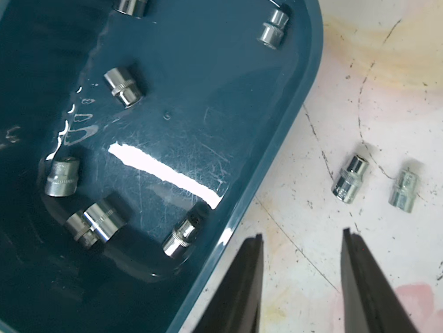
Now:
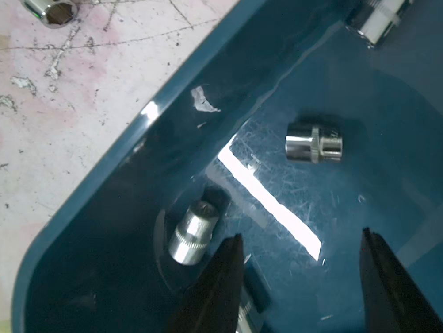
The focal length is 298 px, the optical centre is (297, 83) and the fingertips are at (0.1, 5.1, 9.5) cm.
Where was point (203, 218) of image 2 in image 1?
[66, 162]
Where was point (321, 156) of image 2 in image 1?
[123, 92]
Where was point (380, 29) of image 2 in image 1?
[132, 6]
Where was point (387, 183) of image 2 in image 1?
[178, 100]
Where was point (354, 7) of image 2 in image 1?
out of view
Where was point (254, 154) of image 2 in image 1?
[93, 112]
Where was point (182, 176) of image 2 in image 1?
[48, 143]
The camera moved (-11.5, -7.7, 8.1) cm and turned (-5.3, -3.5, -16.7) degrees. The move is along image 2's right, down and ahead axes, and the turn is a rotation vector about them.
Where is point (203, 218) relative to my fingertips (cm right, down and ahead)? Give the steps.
In image 1: (66, 162)
Lens distortion: small
Without the rotation = (66, 162) rotated by (5.3, 3.5, 16.7) degrees = (87, 68)
Parallax in y = 68 - 218 = -150 px
Pixels from centre = 68 - 83 = -15 px
Depth = (focal length * move down - pixels from centre * move ahead) / parallax = (298 * (-7.7) - (-15) * 8.1) / (-150) = (-2294.6 - (-121.5)) / (-150) = -2173.1 / (-150) = 14.5 cm
Right of the camera: about -4.6 cm
Down from the camera: about 6.1 cm
From the fingertips = (right, down, depth) - fingertips = (-4.6, 6.1, 14.5) - (0.1, 5.1, 9.5) = (-4.7, 1.0, 5.0) cm
Is that point where the fingertips would close? no
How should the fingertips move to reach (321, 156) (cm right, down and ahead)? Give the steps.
In image 1: (123, 92)
Lens distortion: small
Without the rotation = (123, 92) rotated by (5.3, 3.5, 16.7) degrees = (153, 18)
Parallax in x = 153 - 321 = -168 px
Pixels from centre = 153 - 297 = -144 px
Depth = (focal length * move right - pixels from centre * move ahead) / parallax = (298 * (-11.5) - (-144) * 8.1) / (-168) = (-3427 - (-1166.4)) / (-168) = -2260.6 / (-168) = 13.5 cm
Right of the camera: about 1.1 cm
Down from the camera: about 3.1 cm
From the fingertips = (right, down, depth) - fingertips = (1.1, 3.1, 13.5) - (0.1, 5.1, 9.5) = (1.0, -2.0, 4.0) cm
Is that point where the fingertips would close? no
